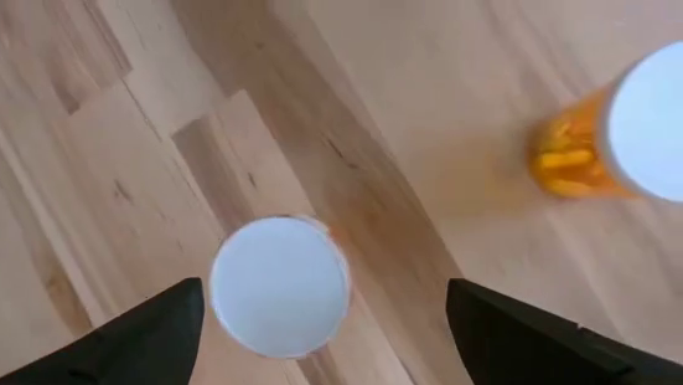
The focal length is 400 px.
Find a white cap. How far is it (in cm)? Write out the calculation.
Position in the image: (640, 144)
Edges: (640, 61), (640, 191)
Size in pixels = 191 - 61 = 130 px
Physical size ~ 3.6 cm
Distance = focal length * physical size / size in pixels = 400 * 3.6 / 130 = 11.1 cm
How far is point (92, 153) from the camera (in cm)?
21.0
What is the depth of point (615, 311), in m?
0.171
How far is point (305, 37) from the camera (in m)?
0.189
